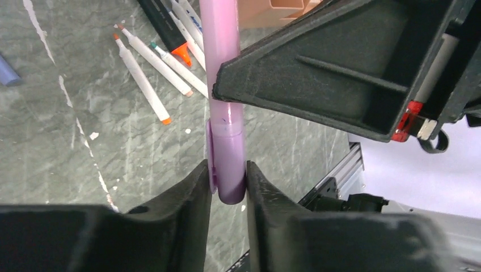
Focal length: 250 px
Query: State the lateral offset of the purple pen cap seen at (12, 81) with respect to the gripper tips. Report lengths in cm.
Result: left: 18.9 cm
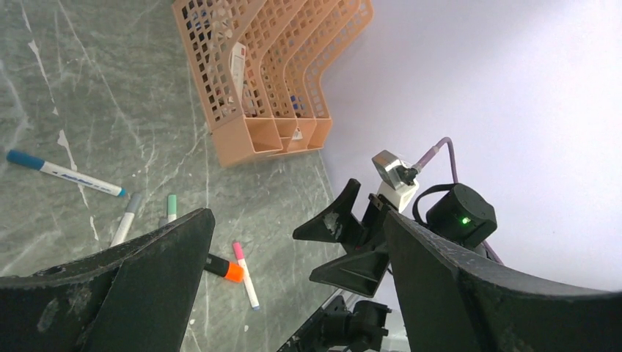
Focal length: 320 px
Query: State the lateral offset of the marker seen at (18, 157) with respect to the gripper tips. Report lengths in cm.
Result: left: 31.2 cm
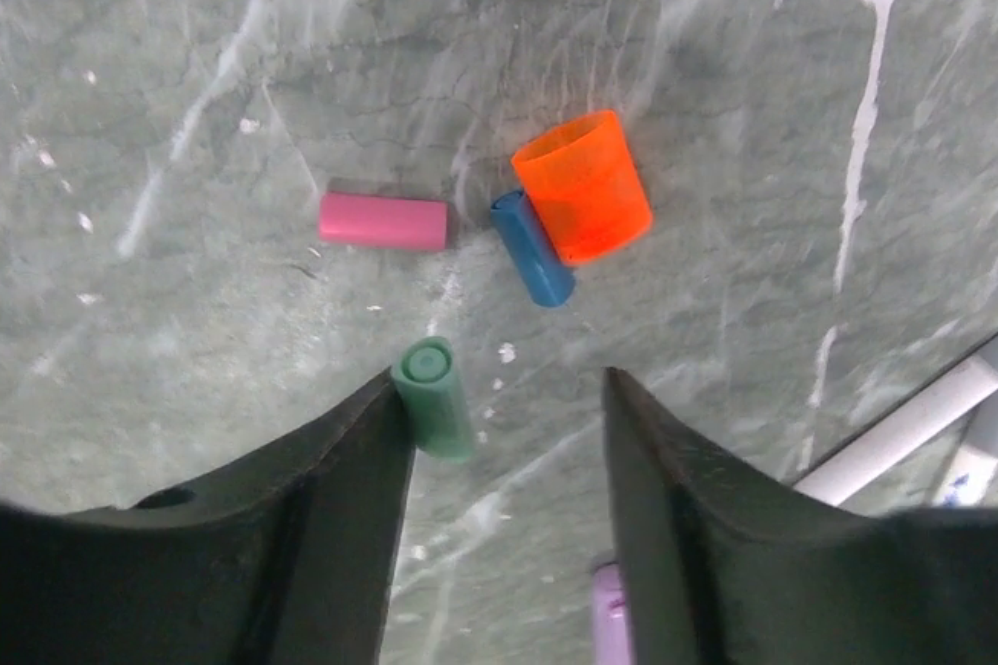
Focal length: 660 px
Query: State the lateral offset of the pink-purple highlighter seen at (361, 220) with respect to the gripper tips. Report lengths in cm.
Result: left: 3.6 cm
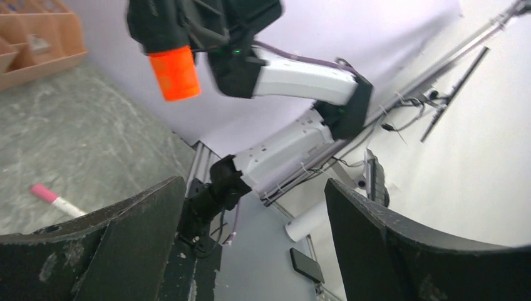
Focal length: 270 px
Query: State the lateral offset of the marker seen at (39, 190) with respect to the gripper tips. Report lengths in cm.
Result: left: 29.8 cm
